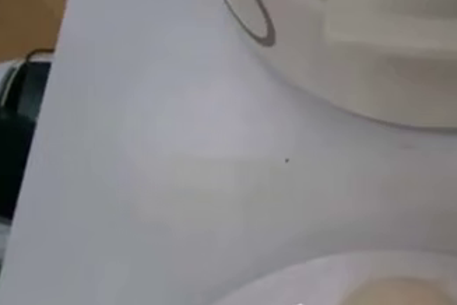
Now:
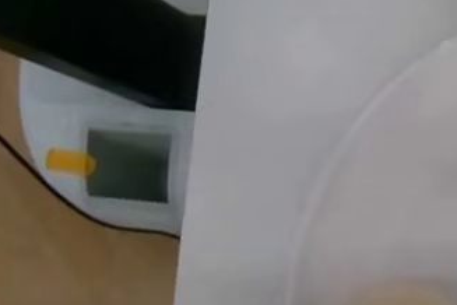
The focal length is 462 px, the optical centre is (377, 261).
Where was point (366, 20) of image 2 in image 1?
[172, 245]
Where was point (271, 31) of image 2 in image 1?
[74, 255]
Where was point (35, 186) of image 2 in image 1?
out of view
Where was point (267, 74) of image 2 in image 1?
[65, 300]
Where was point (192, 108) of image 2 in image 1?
hidden
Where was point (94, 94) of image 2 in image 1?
out of view
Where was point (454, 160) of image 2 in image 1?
out of view
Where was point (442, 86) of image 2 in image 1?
out of view
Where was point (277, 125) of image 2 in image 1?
out of view
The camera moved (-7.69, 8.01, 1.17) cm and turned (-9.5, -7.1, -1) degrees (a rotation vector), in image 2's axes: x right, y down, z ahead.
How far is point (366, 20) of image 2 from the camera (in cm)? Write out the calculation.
Match in image 1: (172, 245)
Lens distortion: small
Without the rotation = (172, 245) rotated by (9.5, 7.1, 1) degrees = (235, 167)
Parallax in y = 167 - 20 = 147 px
Pixels from centre = 167 - 261 = -94 px
Depth = (focal length · move down - pixels from centre · move ahead) / parallax = (462 · 8.01 - (-94) · 1.17) / 147 = (3700.62 - (-109.98)) / 147 = 3810.6 / 147 = 25.9 cm
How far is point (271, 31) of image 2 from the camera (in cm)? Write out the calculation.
Match in image 1: (74, 255)
Lens distortion: small
Without the rotation = (74, 255) rotated by (9.5, 7.1, 1) degrees = (147, 176)
Parallax in y = 176 - 31 = 145 px
Pixels from centre = 176 - 261 = -85 px
Depth = (focal length · move down - pixels from centre · move ahead) / parallax = (462 · 8.01 - (-85) · 1.17) / 145 = (3700.62 - (-99.45)) / 145 = 3800.07 / 145 = 26.2 cm
